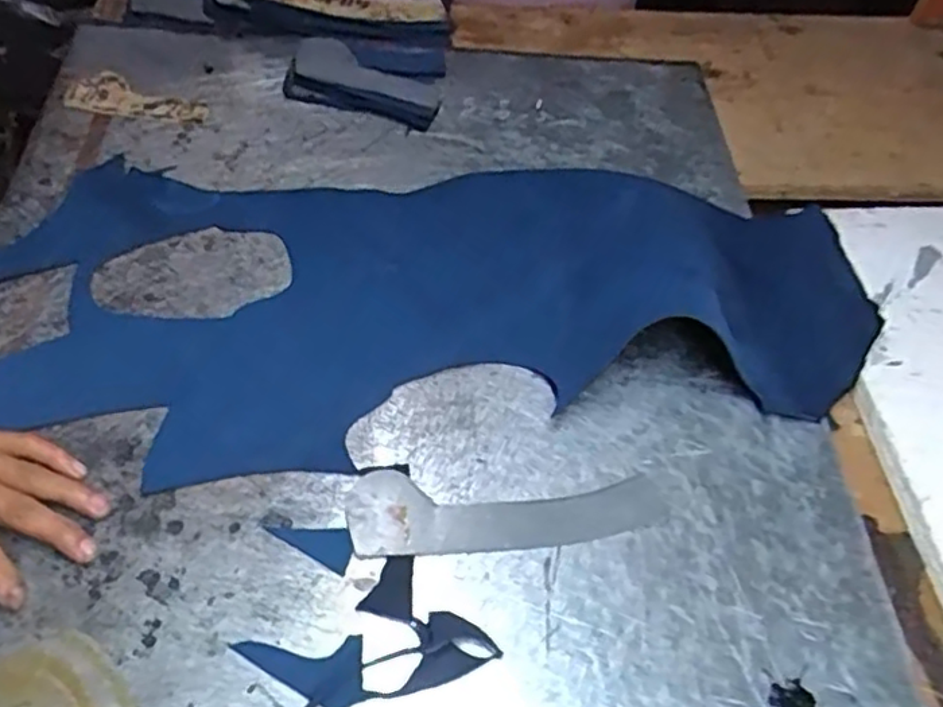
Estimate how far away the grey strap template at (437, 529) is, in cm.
48.6
